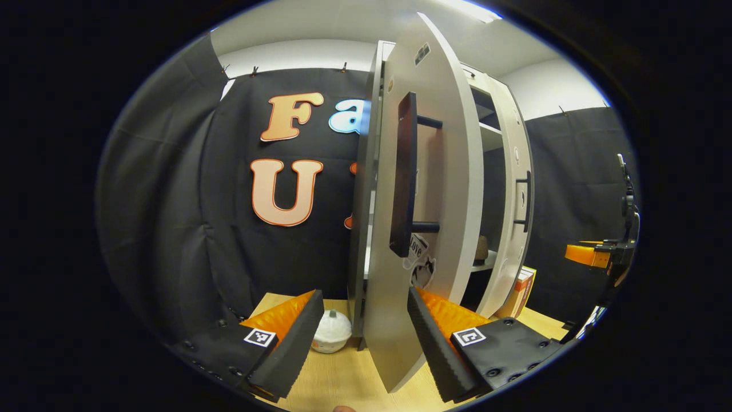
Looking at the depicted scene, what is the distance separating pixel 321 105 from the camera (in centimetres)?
77.0

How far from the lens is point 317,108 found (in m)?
0.767

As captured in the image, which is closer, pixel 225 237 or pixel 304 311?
pixel 304 311

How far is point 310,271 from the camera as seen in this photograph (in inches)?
32.28

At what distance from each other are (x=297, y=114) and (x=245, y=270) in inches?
37.43

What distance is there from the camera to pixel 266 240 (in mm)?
774

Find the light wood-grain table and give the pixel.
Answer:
[337,383]

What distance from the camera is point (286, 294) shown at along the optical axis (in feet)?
2.663

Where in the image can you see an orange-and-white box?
(517, 289)

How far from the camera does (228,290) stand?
26.91 inches

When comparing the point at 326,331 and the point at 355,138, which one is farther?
the point at 355,138

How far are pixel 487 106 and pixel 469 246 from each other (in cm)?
78.0

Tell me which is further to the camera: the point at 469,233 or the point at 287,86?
the point at 287,86

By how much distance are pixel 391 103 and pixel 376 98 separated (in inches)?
3.71

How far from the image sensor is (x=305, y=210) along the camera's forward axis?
788 millimetres

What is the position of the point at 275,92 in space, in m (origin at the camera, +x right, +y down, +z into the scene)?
(-0.505, -0.733, 0.735)

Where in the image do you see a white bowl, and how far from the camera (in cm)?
(331, 332), 36.3 cm

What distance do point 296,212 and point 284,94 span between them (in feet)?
2.449

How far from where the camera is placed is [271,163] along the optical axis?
743mm

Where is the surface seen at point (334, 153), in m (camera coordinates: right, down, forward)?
(-0.140, -0.283, 0.789)
